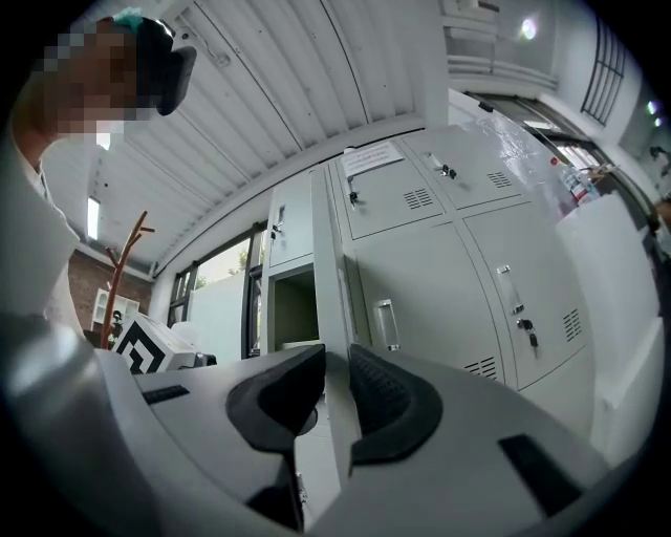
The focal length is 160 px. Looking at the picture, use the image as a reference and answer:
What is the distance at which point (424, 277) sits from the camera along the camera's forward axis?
0.317 meters

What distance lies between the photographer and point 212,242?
2.022 meters

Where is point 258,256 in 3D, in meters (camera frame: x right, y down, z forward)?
(-0.906, -0.117, 1.704)

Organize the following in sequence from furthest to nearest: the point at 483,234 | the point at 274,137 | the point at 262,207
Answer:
the point at 262,207 > the point at 274,137 > the point at 483,234

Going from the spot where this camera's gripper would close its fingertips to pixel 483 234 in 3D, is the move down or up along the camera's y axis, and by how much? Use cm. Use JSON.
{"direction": "up", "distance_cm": 13.0}

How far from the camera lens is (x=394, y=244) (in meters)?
0.370

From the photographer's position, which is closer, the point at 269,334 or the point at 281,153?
the point at 269,334

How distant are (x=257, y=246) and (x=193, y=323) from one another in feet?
5.339

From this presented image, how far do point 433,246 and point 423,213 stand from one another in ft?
0.331

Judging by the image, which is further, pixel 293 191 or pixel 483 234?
pixel 293 191

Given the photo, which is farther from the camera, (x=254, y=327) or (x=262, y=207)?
(x=262, y=207)

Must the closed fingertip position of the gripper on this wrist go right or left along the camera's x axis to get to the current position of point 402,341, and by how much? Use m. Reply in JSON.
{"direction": "right", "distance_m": 0.136}

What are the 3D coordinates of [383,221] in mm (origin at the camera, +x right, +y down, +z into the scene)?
(122, -120, 406)

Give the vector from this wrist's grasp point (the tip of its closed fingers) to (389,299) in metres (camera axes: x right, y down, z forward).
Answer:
(0.119, 0.018, 0.222)

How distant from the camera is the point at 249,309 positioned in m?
1.401

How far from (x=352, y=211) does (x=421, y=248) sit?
0.226 metres

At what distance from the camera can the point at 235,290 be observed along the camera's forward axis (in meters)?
1.652

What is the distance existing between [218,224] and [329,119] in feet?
6.024

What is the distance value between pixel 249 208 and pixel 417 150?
1.813 m

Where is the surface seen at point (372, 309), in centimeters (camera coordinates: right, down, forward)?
(7.6, 9.4, 33.3)

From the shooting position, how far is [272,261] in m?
0.507

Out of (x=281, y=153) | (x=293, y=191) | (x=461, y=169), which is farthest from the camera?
(x=281, y=153)

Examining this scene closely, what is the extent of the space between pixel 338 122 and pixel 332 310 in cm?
178.5

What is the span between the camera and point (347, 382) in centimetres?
10.1

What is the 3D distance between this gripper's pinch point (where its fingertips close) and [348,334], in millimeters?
17

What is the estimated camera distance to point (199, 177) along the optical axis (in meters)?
1.361

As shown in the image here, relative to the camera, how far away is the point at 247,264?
1.589 meters
